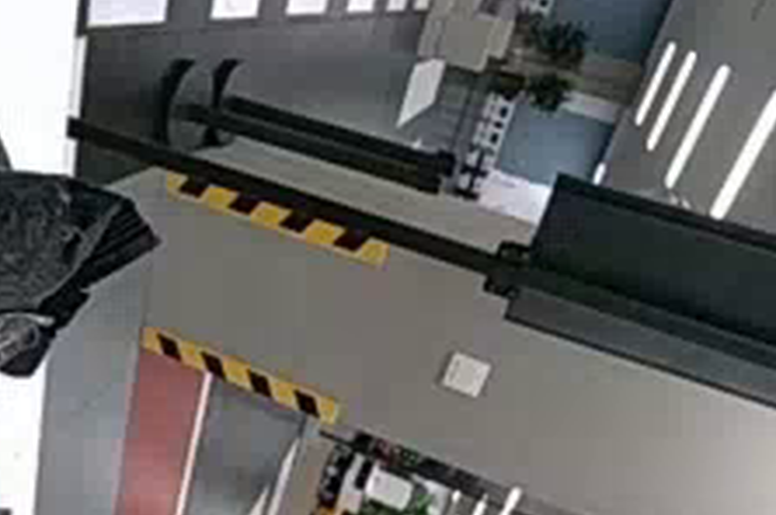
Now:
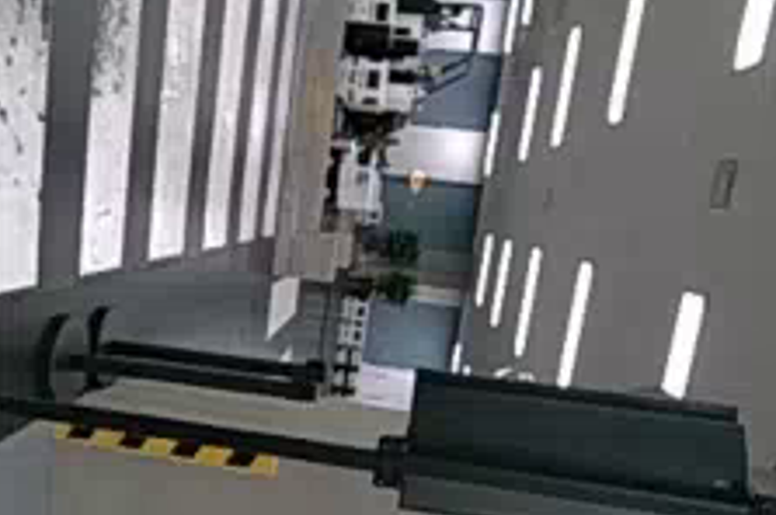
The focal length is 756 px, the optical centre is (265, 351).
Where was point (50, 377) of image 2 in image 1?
[168, 125]
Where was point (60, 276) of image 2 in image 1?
[189, 17]
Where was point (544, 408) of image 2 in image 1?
[697, 241]
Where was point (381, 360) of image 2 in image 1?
[513, 168]
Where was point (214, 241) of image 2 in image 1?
[359, 5]
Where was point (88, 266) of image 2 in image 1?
[221, 10]
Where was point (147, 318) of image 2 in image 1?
[276, 80]
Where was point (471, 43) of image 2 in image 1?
out of view
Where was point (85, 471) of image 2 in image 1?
[193, 226]
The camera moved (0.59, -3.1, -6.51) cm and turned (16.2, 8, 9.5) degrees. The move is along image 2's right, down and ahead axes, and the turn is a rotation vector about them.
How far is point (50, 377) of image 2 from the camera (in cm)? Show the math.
In image 1: (168, 125)
Lens distortion: small
With the camera's turn undone = (168, 125) rotated by (-16.2, -8, -9.5) degrees = (45, 369)
Disparity in y = 369 − 377 = -8 px, too small to triangulate
Estimated depth ≈ 246.3 cm
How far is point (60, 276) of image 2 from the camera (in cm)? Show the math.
In image 1: (189, 17)
Lens distortion: small
With the camera's turn undone = (189, 17) rotated by (-16.2, -8, -9.5) degrees = (55, 268)
Disparity in y = 268 − 276 = -8 px, too small to triangulate
Estimated depth ≈ 247.2 cm
